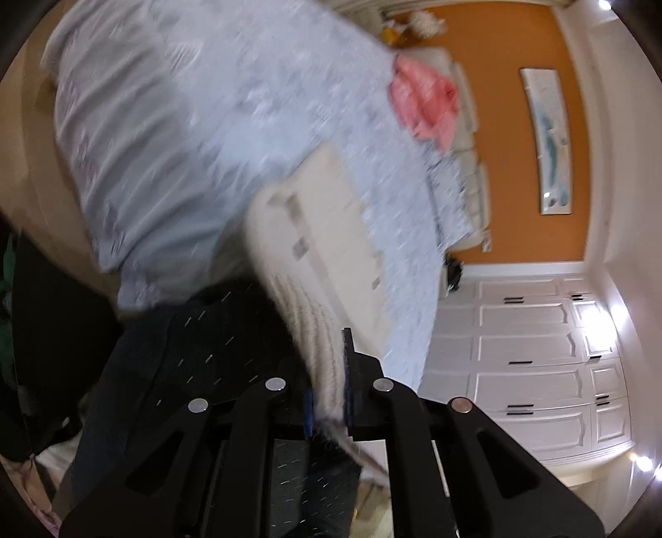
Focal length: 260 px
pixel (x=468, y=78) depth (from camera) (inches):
57.5
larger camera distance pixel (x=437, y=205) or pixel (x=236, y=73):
pixel (x=437, y=205)
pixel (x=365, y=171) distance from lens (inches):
25.2
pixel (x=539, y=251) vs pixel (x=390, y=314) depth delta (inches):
51.1
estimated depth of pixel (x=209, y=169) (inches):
10.3
